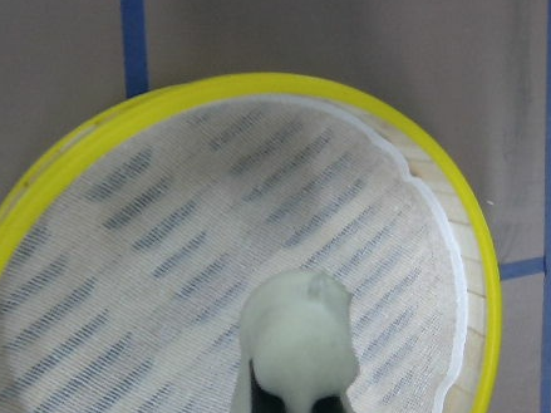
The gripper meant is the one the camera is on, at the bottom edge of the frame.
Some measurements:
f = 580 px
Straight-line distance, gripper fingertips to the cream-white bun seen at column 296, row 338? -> 2.2 cm.
